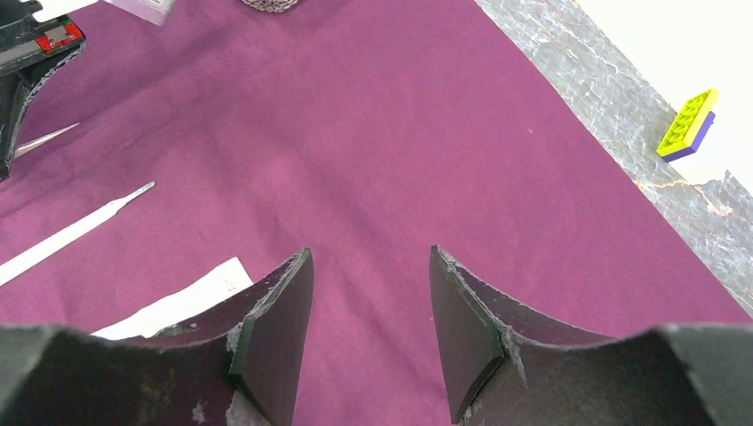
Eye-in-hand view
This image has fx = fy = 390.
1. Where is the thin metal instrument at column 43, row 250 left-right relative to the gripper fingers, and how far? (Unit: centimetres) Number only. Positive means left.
22.9
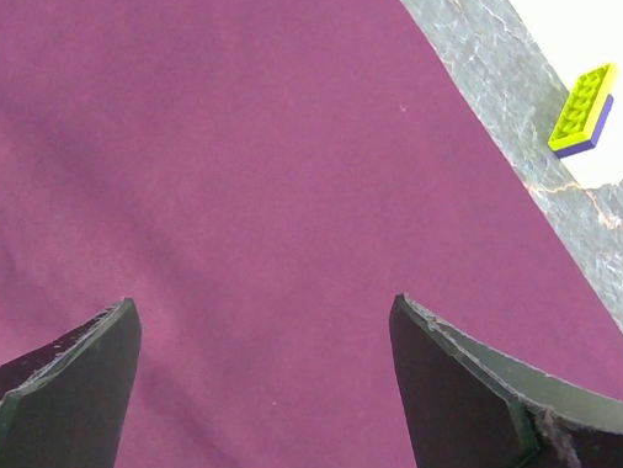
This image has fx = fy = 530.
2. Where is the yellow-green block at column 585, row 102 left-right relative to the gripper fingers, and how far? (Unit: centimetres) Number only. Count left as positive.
-27.2
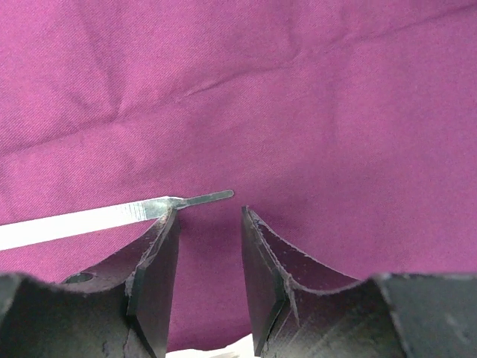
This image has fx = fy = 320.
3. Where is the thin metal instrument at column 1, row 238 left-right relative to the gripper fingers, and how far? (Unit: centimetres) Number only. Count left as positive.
9.3
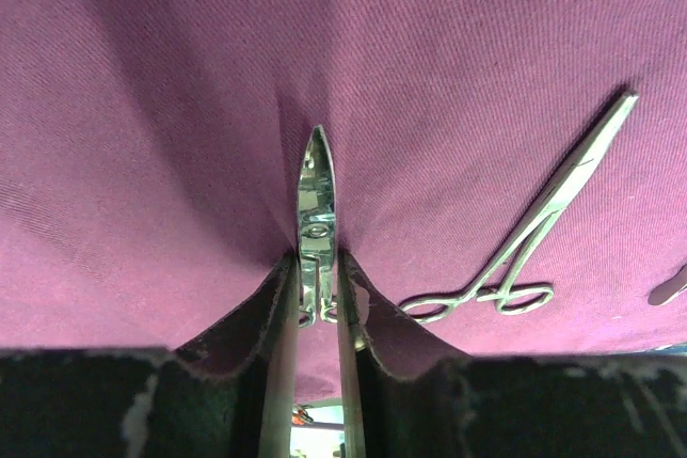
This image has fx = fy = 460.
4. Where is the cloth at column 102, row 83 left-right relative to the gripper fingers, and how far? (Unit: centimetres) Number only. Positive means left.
3.5
